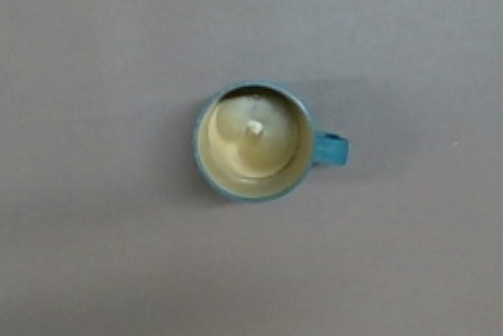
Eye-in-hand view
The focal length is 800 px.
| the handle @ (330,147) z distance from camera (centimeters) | 61.3 |
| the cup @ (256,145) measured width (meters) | 0.090 |
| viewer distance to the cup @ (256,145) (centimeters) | 62.3 |
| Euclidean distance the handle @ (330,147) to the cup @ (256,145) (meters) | 0.058 |
